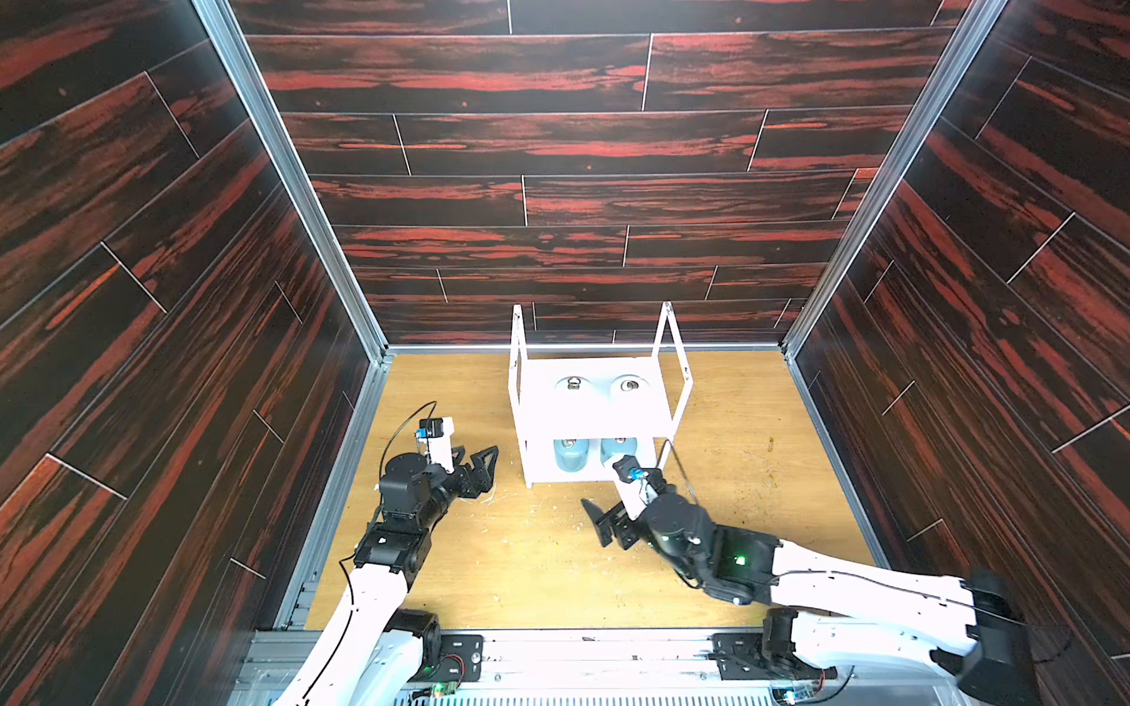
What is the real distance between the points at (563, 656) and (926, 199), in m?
1.077
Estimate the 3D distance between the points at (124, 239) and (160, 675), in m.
0.579
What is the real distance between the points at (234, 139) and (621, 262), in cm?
76.6
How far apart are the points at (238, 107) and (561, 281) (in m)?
0.676
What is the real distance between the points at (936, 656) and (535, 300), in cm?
97.3
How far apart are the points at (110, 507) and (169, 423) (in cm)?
12.3
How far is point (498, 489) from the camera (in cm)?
95.9
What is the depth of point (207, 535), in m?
0.676
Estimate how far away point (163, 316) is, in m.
0.598
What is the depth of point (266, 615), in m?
0.839
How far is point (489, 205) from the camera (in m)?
0.914
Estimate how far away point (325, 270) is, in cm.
101.3
